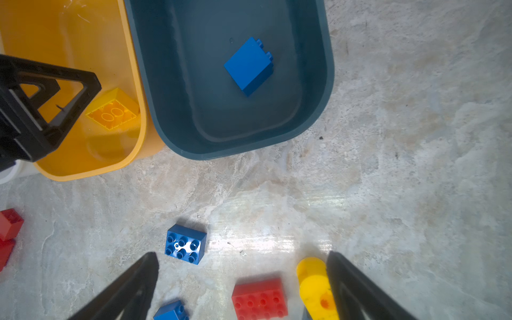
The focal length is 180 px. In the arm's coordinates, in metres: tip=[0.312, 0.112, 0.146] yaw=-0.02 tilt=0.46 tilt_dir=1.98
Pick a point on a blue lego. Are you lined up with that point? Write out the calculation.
Blue lego: at (249, 67)
Going straight down, the gripper lands at: (262, 197)
Offset right in the picture ≈ -0.010 m
Offset up in the picture ≈ 0.133 m
Picture right, in the arm's axes = (cos(yaw), sin(yaw)) = (cos(-0.02), sin(-0.02)) = (1.000, -0.020)
Picture up, in the arm's axes = (-sin(yaw), cos(yaw)) = (0.020, 1.000)
Move = offset right × picture right + offset up × picture up = -0.010 × (1.000, -0.020) + 0.133 × (0.020, 1.000) = (-0.007, 0.133) m
New position = tip + move = (0.312, 0.112) + (-0.007, 0.133) = (0.305, 0.245) m
Distance to move = √((-0.007)² + 0.133²) = 0.133 m
Lined up (within 0.02 m)? 0.133 ≥ 0.02, so no
